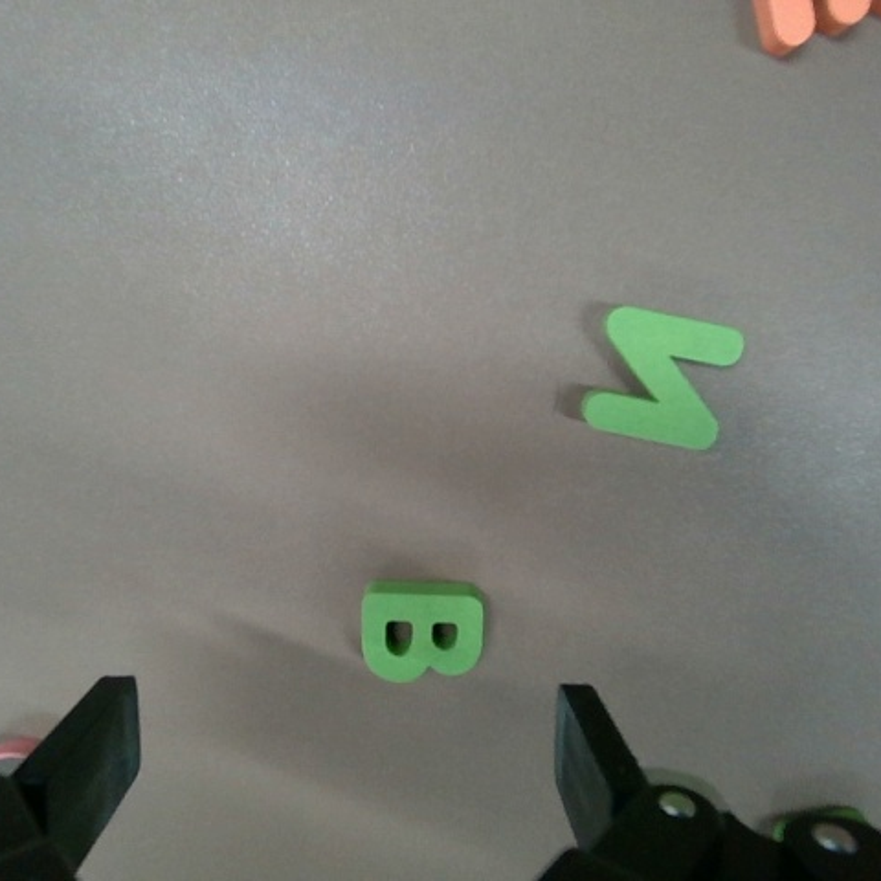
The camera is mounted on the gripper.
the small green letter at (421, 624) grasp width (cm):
3.1
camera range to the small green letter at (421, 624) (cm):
18.2
